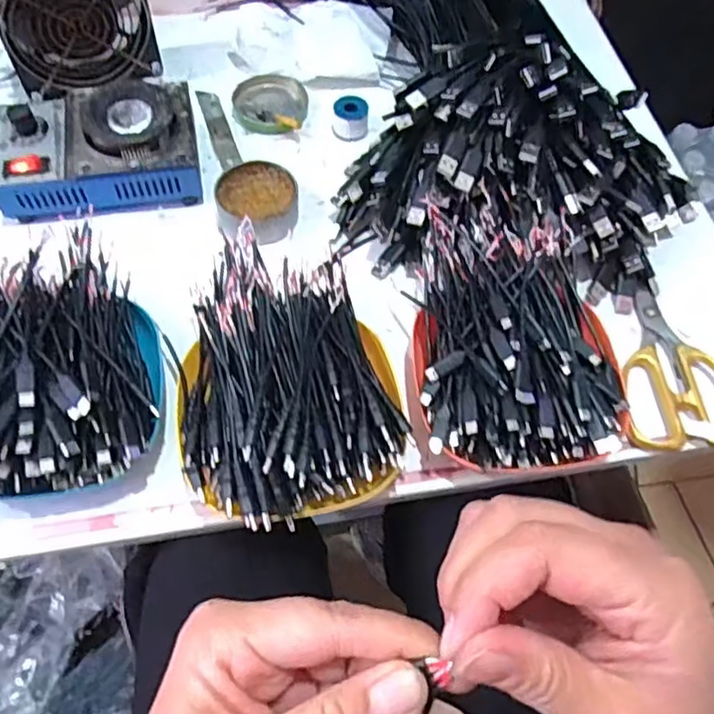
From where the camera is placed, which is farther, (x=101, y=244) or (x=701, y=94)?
(x=701, y=94)

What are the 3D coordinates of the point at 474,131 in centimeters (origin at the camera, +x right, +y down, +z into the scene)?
(8.5, -16.3, 46.7)

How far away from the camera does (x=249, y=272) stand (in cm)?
42.4

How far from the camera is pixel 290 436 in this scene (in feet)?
1.199

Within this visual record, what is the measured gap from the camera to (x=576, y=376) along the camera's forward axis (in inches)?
15.77

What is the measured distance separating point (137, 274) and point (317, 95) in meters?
0.240

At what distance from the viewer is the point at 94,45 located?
0.546 meters

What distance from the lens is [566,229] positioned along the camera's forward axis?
458 mm

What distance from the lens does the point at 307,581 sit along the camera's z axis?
0.450 meters

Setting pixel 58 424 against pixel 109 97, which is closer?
pixel 58 424

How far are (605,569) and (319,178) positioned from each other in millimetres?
428

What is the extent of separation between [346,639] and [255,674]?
31 millimetres

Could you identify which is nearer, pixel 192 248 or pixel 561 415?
pixel 561 415

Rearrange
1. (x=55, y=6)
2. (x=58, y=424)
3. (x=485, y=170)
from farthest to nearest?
(x=55, y=6) > (x=485, y=170) > (x=58, y=424)

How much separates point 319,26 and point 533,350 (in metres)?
0.377

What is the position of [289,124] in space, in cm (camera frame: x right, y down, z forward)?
(-5.8, -20.1, 55.6)

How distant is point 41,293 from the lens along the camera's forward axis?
0.414 m

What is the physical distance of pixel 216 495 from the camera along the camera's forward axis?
1.218 ft

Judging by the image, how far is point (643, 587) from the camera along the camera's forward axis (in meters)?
0.189

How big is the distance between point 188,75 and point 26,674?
1.780 feet

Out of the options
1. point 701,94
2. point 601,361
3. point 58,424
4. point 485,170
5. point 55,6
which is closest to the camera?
point 58,424

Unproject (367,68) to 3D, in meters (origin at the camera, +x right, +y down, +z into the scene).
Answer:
(0.010, -0.264, 0.589)

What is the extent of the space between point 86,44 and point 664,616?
583 millimetres
